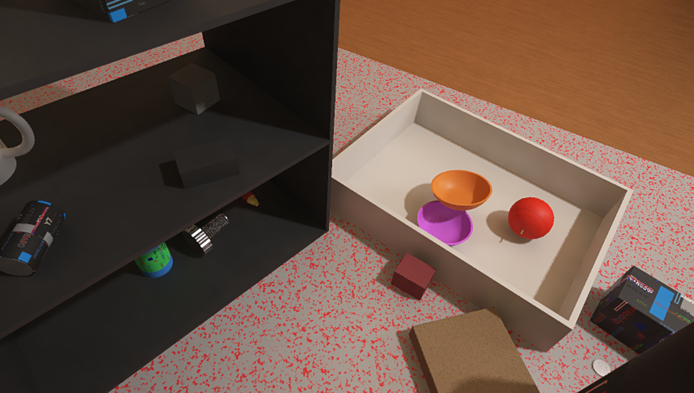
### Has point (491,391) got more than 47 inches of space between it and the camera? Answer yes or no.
no

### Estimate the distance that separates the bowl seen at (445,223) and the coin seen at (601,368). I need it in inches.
~11.2 inches

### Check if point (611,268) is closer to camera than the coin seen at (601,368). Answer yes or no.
no

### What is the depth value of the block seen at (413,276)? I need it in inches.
~22.5 inches

